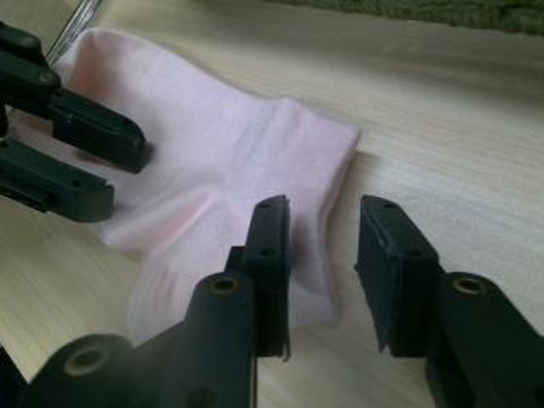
ok so point [94, 192] and point [94, 226], which one is further away from the camera in this shot
=> Point [94, 226]
Compute the norm of the vector from point [456, 254] to point [94, 192]. In centimetres, please. A rough figure will do.
=> 12 cm
Find out if point [468, 24] is farther than 16 cm from the camera
=> Nope
For this image, determine the depth of point [490, 293]. In centimetres, please. A rough figure will do.
=> 6 cm
Point [330, 174] to point [94, 226], how far, in centimetres? A rough figure will do.
=> 11 cm
What is the distance between the camera and point [456, 254], in centimetres? A rough figure will do.
=> 10 cm
Say the depth of point [330, 174]. In centimetres, please. A rough figure will do.
=> 10 cm
